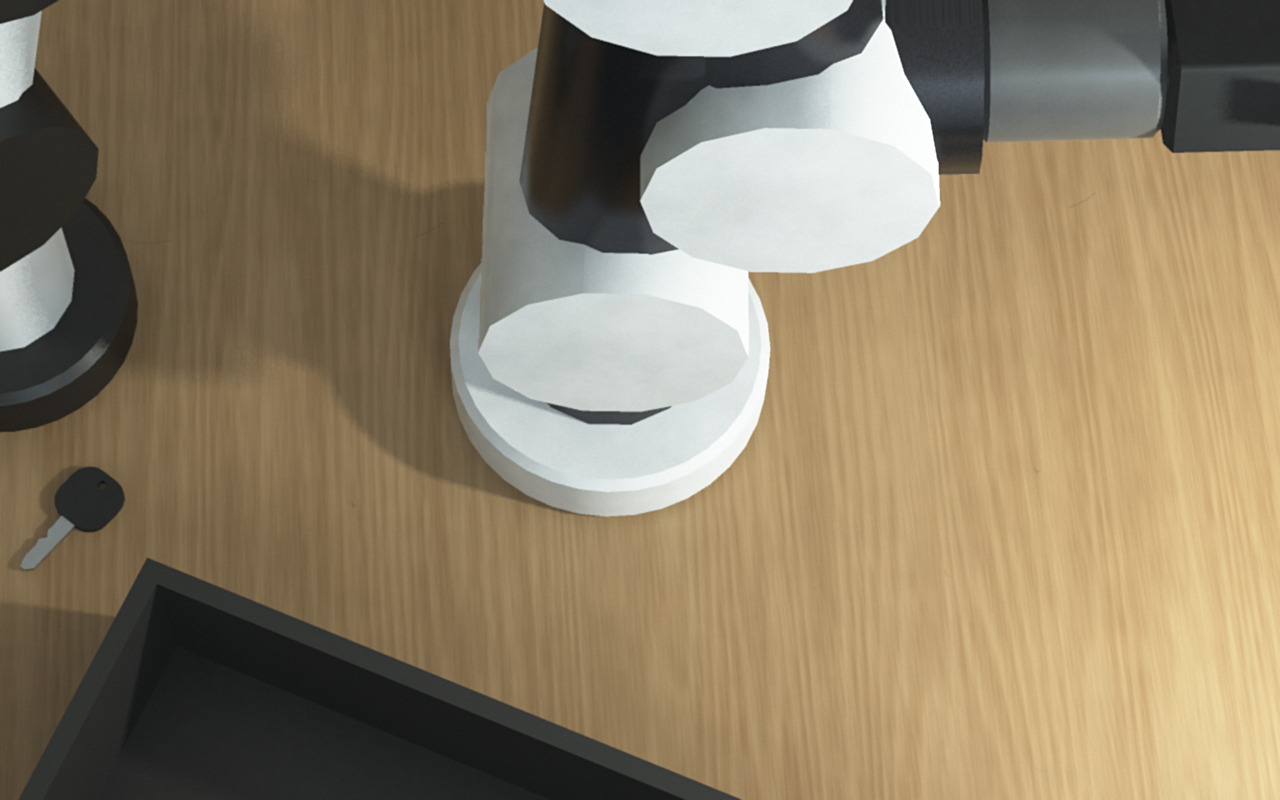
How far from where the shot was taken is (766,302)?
4.460ft

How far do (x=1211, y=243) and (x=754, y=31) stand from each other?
0.47 metres

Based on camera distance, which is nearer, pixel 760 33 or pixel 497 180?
pixel 760 33

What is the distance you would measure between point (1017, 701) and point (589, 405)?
0.753 feet

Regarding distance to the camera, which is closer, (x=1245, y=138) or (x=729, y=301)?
(x=1245, y=138)

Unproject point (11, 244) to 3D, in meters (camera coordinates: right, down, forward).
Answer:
(-0.255, -0.063, 1.197)

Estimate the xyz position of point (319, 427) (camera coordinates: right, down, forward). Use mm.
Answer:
(-144, 12, 1325)

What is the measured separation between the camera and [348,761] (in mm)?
1255

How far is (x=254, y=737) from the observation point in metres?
1.26

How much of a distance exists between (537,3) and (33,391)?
316 mm

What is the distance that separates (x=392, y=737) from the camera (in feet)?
4.14

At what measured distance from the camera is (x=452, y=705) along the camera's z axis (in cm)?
119.3

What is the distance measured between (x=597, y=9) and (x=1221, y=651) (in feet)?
1.60

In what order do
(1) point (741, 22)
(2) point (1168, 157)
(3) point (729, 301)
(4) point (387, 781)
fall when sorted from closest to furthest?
(1) point (741, 22) → (3) point (729, 301) → (4) point (387, 781) → (2) point (1168, 157)

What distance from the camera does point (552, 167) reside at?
1.12 m

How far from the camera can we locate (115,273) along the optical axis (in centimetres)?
131.7

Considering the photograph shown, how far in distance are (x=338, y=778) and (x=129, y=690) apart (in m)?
0.10

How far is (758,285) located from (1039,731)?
245mm

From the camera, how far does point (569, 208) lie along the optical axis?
1132 mm

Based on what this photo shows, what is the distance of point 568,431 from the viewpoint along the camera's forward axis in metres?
1.29

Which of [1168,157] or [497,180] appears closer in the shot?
[497,180]

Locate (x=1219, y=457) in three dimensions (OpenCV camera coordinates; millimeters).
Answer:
(261, 26, 1332)

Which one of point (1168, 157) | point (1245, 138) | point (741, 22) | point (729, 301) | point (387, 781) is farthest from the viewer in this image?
point (1168, 157)
